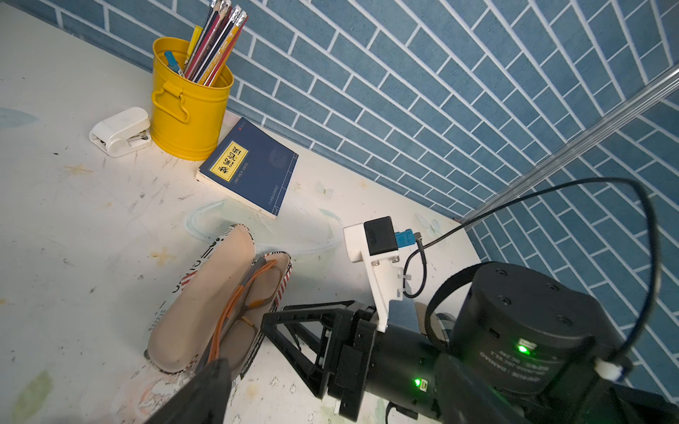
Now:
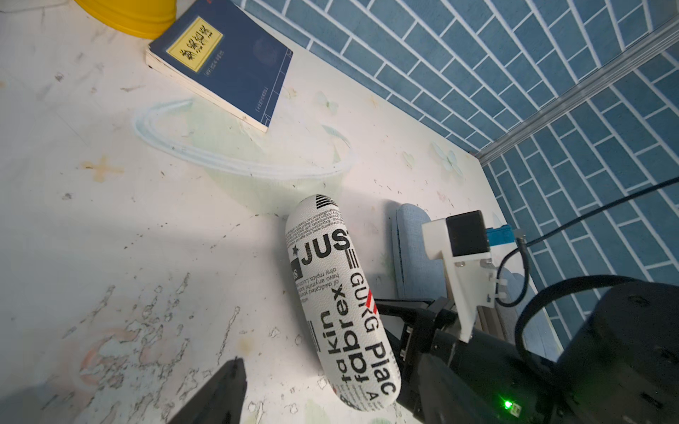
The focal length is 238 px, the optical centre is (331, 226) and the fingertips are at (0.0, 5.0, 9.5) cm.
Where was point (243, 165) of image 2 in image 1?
[257, 246]
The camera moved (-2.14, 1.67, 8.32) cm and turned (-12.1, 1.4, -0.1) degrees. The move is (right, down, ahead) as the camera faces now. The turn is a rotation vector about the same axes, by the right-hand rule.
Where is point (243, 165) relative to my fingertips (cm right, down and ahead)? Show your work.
Match in image 1: (257, 246)
Lens distortion: small, but non-square pixels can throw off triangulation
Depth by eye ≈ 25.6 cm
Right of the camera ≈ -9.5 cm
Down from the camera ≈ -6.2 cm
Offset = (right, down, depth) − fingertips = (-9.5, -6.2, 25.6) − (0.0, 5.0, 9.5) = (-9.5, -11.2, 16.1) cm
Between the fingers? no
